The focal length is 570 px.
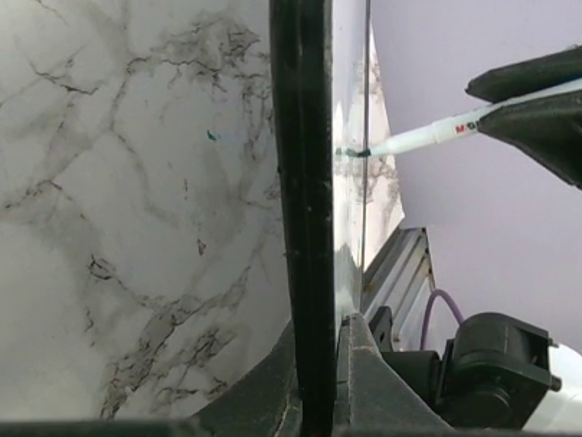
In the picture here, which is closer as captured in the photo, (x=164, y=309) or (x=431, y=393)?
(x=164, y=309)

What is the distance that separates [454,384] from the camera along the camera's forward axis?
1.255 feet

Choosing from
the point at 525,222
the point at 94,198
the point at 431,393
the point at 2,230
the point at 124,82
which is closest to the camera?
the point at 2,230

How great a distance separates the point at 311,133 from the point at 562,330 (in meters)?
0.750

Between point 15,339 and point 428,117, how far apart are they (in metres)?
0.587

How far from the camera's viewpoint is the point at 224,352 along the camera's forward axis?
295mm

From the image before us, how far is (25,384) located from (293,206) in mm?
154

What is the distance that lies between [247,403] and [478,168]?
0.652 meters

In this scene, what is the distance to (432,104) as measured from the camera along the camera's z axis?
68.3cm

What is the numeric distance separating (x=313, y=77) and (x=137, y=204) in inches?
7.76

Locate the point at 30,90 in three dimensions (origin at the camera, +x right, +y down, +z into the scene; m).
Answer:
(-0.089, -0.044, 0.207)

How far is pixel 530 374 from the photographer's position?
0.360 metres

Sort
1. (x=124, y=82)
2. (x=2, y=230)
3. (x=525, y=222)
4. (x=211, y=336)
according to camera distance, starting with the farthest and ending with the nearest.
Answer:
(x=525, y=222) > (x=211, y=336) > (x=124, y=82) > (x=2, y=230)

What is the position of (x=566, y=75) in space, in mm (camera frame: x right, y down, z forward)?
(114, -59, 226)

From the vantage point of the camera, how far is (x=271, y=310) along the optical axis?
1.134ft

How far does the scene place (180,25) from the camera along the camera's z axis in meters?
0.295

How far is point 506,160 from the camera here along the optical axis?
2.197 feet

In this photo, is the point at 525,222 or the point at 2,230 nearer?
the point at 2,230

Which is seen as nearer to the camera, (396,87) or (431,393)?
(431,393)

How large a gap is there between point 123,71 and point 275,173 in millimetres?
140

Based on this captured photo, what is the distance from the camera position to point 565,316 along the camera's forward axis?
0.700 metres

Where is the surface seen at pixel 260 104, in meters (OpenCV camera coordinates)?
(-0.019, -0.071, 0.363)

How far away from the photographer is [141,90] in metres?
0.261
